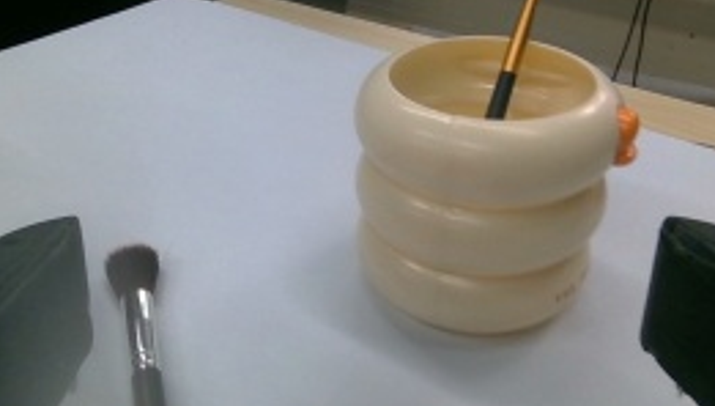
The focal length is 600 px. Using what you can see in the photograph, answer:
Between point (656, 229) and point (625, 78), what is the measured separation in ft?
4.283

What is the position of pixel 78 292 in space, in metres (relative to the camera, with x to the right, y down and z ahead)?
(-0.040, 0.013, 0.082)

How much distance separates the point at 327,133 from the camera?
39.6 cm

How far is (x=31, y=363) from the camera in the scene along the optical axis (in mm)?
70

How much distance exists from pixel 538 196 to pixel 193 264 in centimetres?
16.8

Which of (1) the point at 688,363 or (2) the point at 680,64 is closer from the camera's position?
(1) the point at 688,363

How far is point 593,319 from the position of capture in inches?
10.32

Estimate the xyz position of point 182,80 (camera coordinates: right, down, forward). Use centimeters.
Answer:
(-14.1, -9.8, 46.7)

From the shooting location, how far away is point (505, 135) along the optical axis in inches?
7.85

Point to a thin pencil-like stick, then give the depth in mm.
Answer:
(513, 48), 255 mm

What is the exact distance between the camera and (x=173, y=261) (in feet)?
0.957

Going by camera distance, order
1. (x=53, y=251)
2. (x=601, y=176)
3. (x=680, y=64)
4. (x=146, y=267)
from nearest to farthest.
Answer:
(x=53, y=251)
(x=601, y=176)
(x=146, y=267)
(x=680, y=64)

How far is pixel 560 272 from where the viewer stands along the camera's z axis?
0.240m

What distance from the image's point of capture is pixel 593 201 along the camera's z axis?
0.747ft

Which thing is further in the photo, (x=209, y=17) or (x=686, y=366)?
(x=209, y=17)

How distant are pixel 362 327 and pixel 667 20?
1.381 m

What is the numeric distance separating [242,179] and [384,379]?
16.4 cm

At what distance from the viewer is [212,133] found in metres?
0.398
